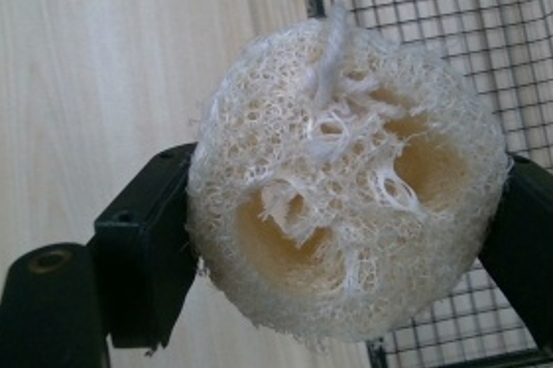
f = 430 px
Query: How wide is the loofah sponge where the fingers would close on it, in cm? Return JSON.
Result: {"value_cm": 5.0}
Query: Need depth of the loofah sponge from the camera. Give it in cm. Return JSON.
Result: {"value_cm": 6.6}
